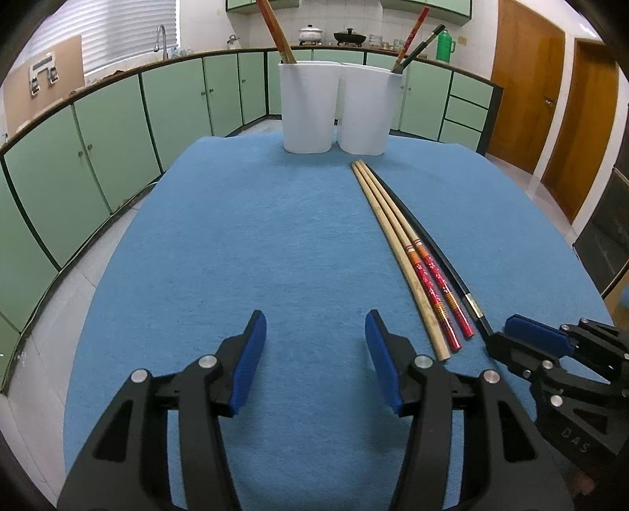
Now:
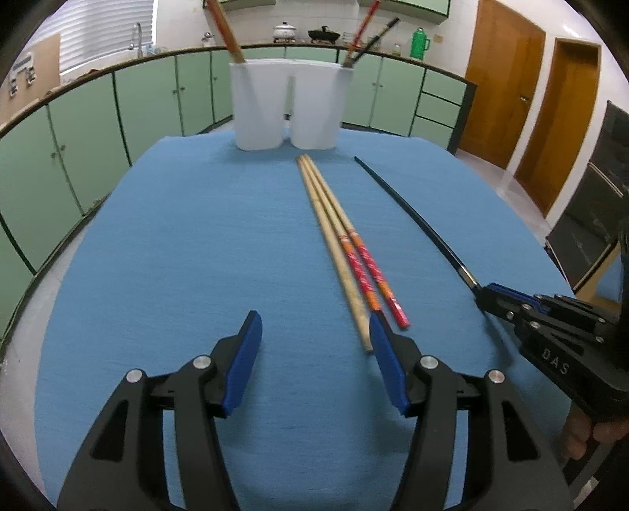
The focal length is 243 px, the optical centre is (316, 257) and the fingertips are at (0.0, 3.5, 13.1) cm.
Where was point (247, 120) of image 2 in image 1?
[296, 123]
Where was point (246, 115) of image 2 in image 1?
[296, 118]
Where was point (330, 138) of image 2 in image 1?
[381, 144]
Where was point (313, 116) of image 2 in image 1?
[363, 120]
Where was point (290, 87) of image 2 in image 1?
[340, 90]
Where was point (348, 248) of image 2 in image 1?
[414, 258]
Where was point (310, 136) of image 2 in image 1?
[360, 141]
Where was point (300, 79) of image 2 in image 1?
[351, 82]
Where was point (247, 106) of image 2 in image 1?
[298, 109]
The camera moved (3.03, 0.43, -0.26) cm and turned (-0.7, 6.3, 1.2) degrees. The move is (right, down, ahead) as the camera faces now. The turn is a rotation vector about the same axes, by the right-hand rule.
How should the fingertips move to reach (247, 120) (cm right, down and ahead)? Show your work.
In image 1: (296, 123)
Lens distortion: too large to triangulate
Estimated depth: about 25.5 cm
Right of the camera: about -8.5 cm
Down from the camera: about -16.9 cm
Offset = (right, down, depth) - fingertips = (-8.5, -16.9, 25.5) - (0.0, 3.5, 13.1) = (-8.5, -20.4, 12.4) cm
Would the fingertips close on that exact spot? no
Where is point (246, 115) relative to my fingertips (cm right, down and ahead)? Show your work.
In image 1: (296, 118)
Lens distortion: too large to triangulate
Estimated depth: about 25.0 cm
Right of the camera: about -8.5 cm
Down from the camera: about -17.3 cm
Offset = (right, down, depth) - fingertips = (-8.5, -17.3, 25.0) - (0.0, 3.5, 13.1) = (-8.5, -20.8, 11.9) cm
Would the fingertips close on that exact spot? no
